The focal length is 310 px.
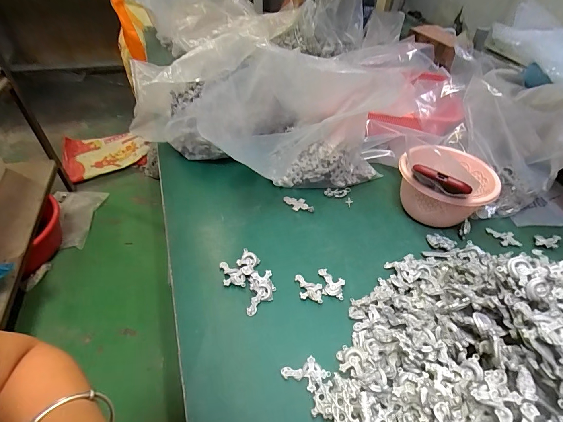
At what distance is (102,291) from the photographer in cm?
126.2

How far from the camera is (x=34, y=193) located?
1.315 metres

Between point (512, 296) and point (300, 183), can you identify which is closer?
point (512, 296)

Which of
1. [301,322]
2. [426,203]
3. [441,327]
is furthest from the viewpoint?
[426,203]

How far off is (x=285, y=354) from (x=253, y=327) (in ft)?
0.164

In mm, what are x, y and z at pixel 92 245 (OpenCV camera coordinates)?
(-842, 155, 1393)

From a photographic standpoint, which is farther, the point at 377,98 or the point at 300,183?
the point at 377,98

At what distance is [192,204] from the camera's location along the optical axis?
0.544 m

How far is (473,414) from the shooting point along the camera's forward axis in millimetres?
263

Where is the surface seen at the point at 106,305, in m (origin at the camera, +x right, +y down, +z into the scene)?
(-0.683, 0.370, 1.222)

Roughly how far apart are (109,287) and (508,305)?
1.356 meters

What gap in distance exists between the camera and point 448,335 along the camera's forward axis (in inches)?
12.74

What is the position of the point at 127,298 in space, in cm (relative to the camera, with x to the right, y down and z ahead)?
(-60.5, 34.6, 123.1)

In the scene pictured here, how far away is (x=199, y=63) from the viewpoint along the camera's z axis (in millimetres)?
591

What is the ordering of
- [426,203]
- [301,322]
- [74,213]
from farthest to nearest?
[74,213] → [426,203] → [301,322]

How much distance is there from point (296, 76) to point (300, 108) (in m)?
0.093

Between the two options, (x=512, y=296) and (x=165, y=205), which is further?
(x=165, y=205)

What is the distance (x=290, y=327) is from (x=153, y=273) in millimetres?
1058

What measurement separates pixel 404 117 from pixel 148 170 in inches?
57.30

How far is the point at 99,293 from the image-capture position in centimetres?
125.8

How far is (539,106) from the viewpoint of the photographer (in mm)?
623

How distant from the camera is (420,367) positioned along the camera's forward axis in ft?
1.048

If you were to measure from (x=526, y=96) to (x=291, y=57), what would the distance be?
0.527 metres
